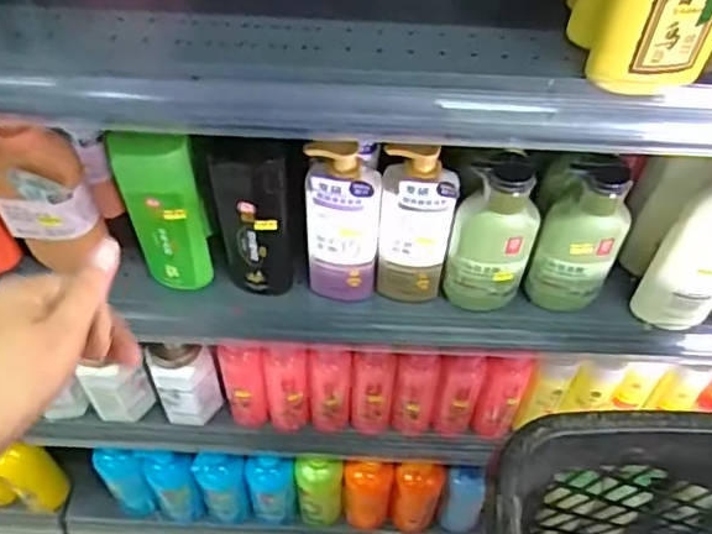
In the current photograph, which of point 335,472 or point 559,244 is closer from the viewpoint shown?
point 559,244

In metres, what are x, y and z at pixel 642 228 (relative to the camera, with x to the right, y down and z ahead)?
(0.317, -0.043, 0.794)

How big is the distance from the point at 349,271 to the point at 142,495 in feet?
2.341

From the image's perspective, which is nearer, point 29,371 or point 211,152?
point 29,371

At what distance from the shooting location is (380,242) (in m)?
0.748

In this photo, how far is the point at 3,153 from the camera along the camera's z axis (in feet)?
2.301

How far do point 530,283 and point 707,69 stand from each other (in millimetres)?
313

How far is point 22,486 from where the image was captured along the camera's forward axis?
1237 mm

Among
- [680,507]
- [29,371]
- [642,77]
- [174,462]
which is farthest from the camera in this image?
[174,462]

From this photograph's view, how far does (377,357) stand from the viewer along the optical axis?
94.8 centimetres

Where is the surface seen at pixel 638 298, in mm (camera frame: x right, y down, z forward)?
(313, 35, 794)

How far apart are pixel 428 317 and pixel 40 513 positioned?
891 mm

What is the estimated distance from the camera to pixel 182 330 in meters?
0.927

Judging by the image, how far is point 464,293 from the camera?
798 millimetres

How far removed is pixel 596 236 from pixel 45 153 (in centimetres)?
54.3

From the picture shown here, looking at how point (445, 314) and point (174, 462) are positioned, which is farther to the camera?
point (174, 462)

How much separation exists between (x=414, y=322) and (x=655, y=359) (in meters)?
0.325

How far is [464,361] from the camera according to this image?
951mm

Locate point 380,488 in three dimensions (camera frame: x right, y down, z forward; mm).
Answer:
(40, 368, 1201)

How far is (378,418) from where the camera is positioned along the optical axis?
1.068m

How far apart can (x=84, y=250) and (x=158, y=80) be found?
1.144 feet

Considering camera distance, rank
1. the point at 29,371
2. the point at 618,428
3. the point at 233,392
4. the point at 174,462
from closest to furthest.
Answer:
the point at 29,371
the point at 618,428
the point at 233,392
the point at 174,462

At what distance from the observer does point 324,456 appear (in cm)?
115.7
